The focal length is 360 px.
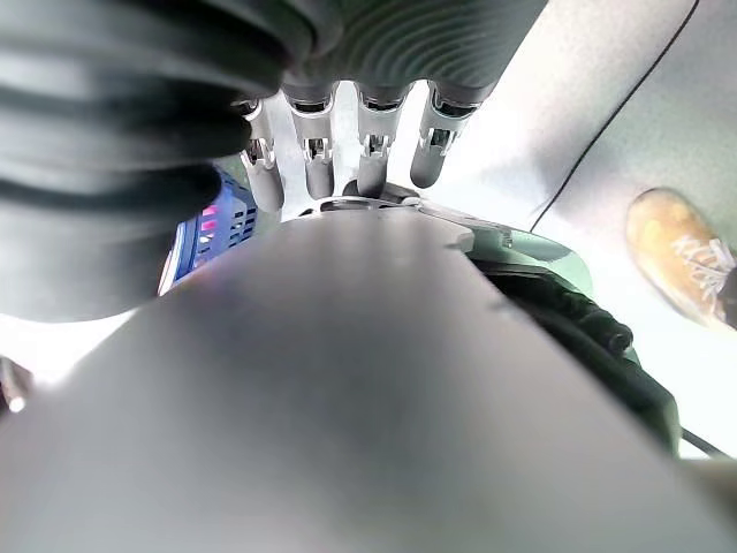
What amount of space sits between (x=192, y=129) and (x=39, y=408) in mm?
67

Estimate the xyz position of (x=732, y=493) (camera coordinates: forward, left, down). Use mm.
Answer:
(64, -69, 35)

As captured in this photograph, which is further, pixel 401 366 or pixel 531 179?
pixel 531 179

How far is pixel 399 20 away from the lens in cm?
7.5

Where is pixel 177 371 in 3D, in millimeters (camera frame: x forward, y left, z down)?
(78, 36, 16)

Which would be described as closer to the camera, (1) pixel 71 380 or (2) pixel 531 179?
(1) pixel 71 380

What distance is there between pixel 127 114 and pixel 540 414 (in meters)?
0.084

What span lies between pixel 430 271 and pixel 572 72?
0.600 m

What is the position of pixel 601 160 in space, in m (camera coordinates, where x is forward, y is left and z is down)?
(0.544, -0.374, -0.197)

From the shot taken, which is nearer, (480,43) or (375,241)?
(480,43)

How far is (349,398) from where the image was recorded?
0.202ft

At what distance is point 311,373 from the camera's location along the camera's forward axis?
6.6 centimetres

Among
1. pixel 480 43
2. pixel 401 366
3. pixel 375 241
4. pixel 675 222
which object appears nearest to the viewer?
pixel 401 366

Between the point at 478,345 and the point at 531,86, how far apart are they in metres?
0.632

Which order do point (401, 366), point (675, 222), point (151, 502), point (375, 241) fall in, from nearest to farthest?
1. point (151, 502)
2. point (401, 366)
3. point (375, 241)
4. point (675, 222)

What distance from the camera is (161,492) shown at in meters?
0.049

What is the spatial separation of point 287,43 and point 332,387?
64mm

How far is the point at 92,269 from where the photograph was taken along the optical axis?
8.6 cm

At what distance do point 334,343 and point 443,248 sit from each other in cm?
7.2

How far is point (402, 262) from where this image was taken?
0.405 feet

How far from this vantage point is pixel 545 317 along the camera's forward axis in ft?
0.336

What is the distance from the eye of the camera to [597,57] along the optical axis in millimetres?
516

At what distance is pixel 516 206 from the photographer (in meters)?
0.608
